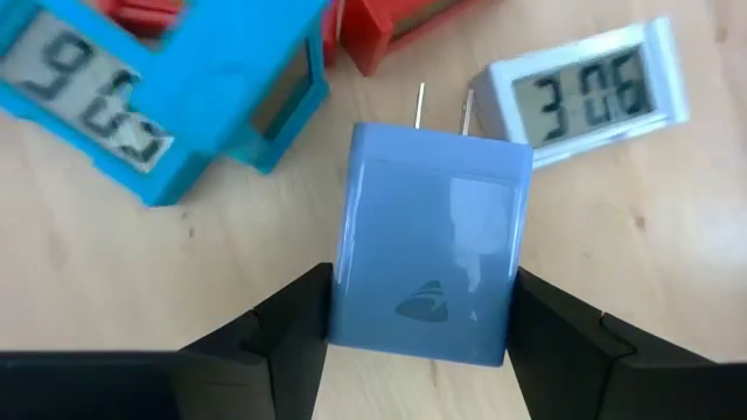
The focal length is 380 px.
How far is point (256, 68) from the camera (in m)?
0.06
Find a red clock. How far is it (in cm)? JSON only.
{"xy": [382, 22], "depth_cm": 9.1}
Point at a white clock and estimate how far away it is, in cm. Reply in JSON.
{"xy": [585, 93], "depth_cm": 11.9}
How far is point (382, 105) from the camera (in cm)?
12.4
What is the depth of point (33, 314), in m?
0.11
